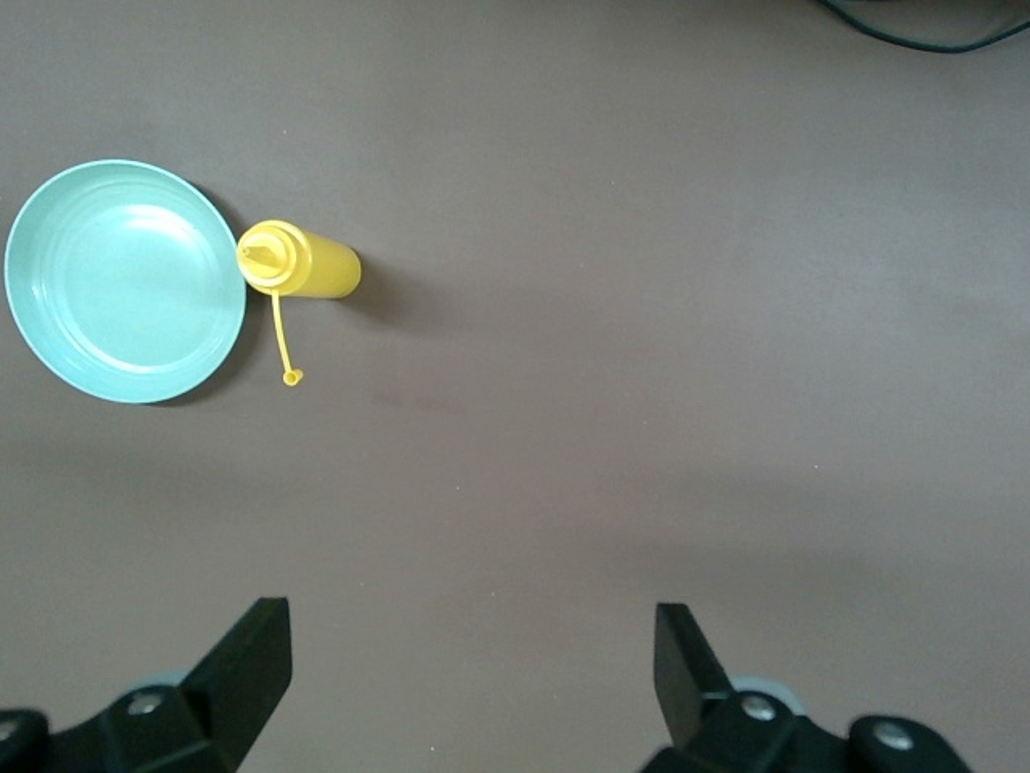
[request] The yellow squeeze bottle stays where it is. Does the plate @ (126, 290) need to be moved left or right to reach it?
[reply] right
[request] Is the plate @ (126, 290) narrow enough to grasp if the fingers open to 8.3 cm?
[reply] nope
